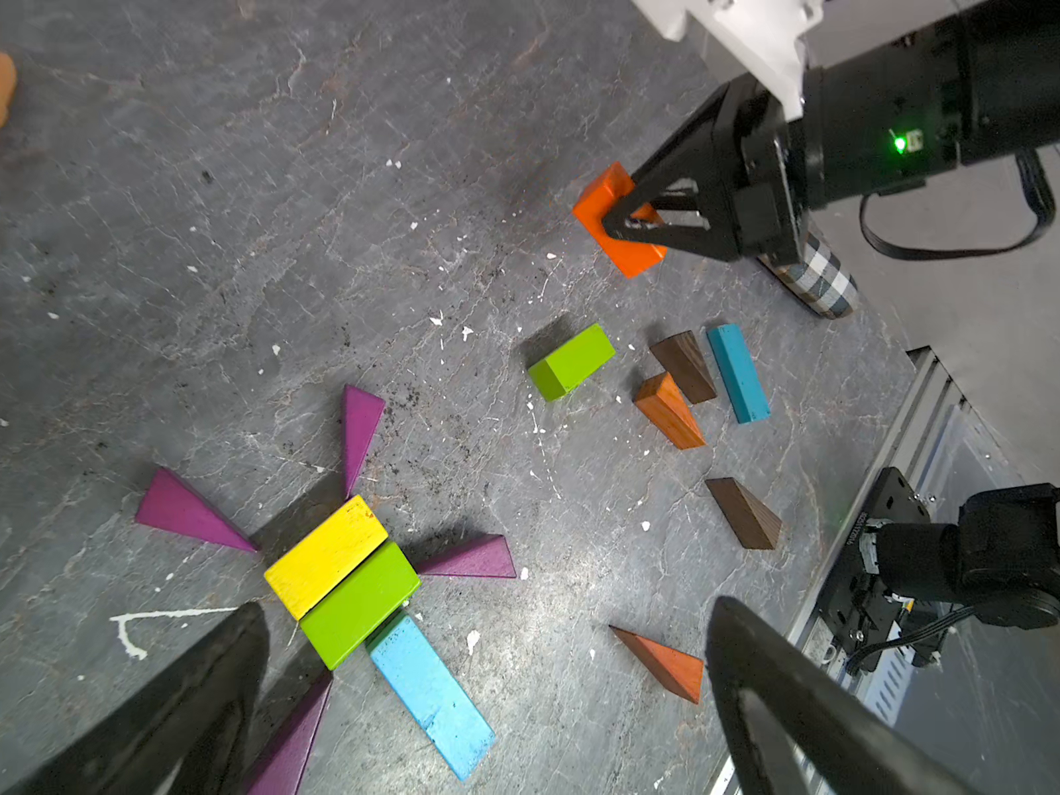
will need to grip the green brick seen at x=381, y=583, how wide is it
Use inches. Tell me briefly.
Maybe 1.2 inches.

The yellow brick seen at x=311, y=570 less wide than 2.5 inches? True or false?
True

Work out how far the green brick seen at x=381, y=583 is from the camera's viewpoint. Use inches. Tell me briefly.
Maybe 9.6 inches.

